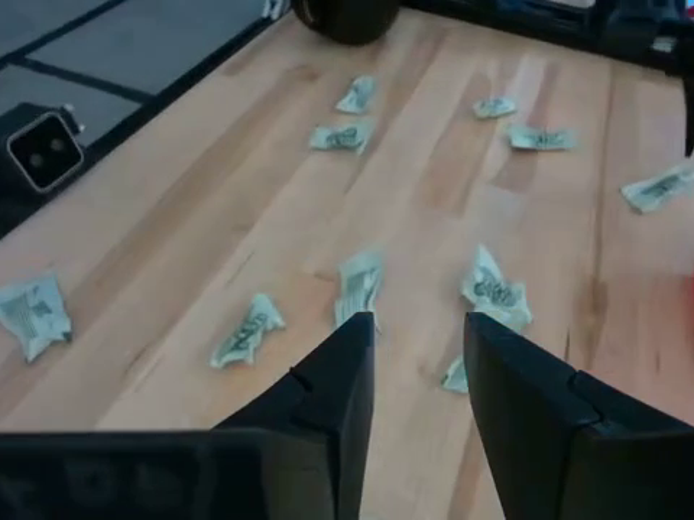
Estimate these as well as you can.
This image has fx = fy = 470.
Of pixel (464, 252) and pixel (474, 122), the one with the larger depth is pixel (474, 122).
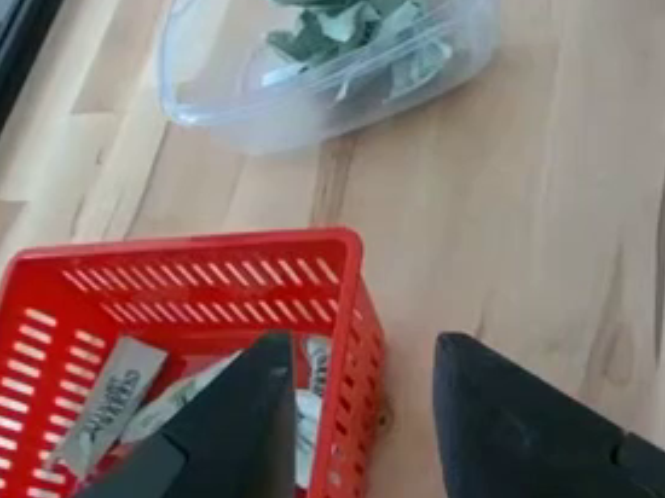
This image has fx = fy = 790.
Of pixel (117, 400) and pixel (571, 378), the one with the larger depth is pixel (117, 400).
